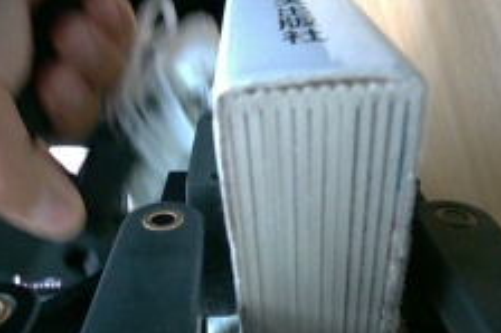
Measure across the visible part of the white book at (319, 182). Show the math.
Actual span ≈ 2.4 cm
Edge pixels: (219, 173), (415, 191)
Span in the image = √((415 − 219)² + (191 − 173)²) = 197 px
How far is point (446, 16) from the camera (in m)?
0.21
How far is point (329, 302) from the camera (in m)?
0.07
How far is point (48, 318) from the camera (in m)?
0.07
